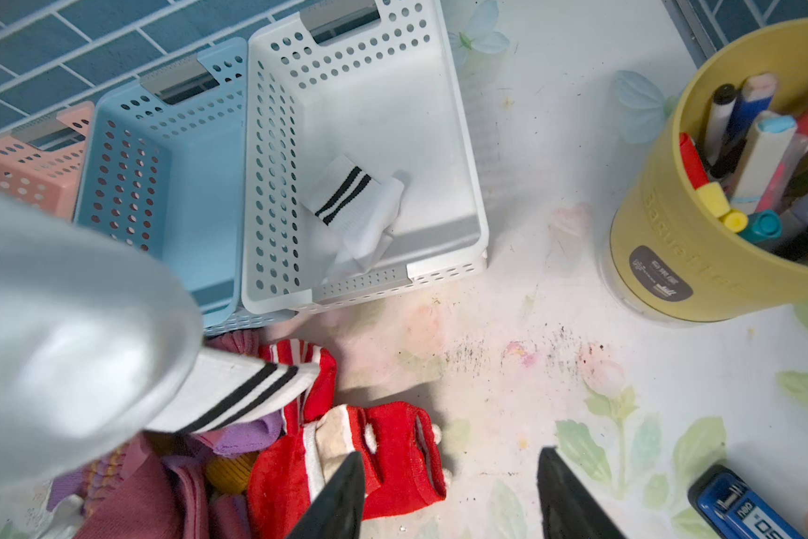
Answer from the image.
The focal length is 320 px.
- the white basket near (263, 185) forward separation from the gripper tips along the tool axis (inches): 10
- lateral and vertical TCP move to the white basket near (263, 185) (inches; positive means right and up): (-7, 1)
